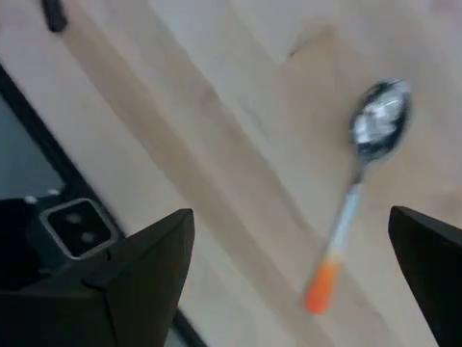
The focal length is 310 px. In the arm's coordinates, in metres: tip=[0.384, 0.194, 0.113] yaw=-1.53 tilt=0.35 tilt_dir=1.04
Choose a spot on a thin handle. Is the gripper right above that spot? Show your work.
Thin handle: pixel (320, 290)
Going straight down, the gripper lands at: (334, 171)
Gap right in the picture ≈ -0.007 m
Gap up in the picture ≈ -0.090 m
Picture right, in the arm's axes = (cos(yaw), sin(yaw)) = (cos(-1.53), sin(-1.53)) = (0.041, -0.999)
Picture up, in the arm's axes = (-sin(yaw), cos(yaw)) = (0.999, 0.041)
Move = gap right · picture right + gap up · picture up = -0.007 · (0.041, -0.999) + (-0.090) · (0.999, 0.041) = (-0.090, 0.003) m
New position = tip + move = (0.384, 0.194) + (-0.090, 0.003) = (0.294, 0.197) m
Length of the move = √((-0.090)² + 0.003²) = 0.090 m
Lined up (within 0.02 m)? 0.090 ≥ 0.02, so no
